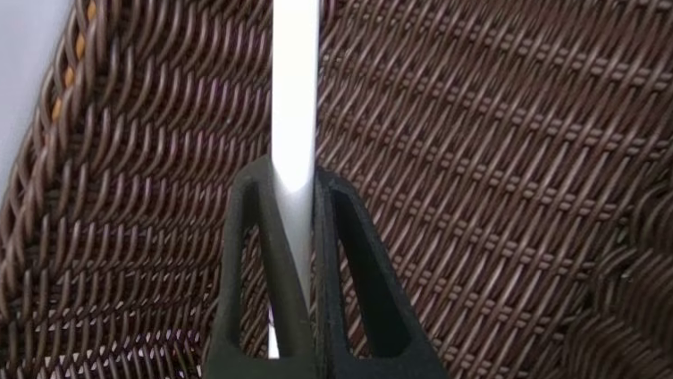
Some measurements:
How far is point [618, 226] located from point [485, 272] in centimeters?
It comes to 4.3 cm.
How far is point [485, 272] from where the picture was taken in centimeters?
That's 21.2 cm.
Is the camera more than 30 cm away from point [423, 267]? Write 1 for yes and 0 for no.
0
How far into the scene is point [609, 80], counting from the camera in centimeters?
Looks like 19.9 cm.
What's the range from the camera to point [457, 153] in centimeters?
It's about 21.7 cm away.
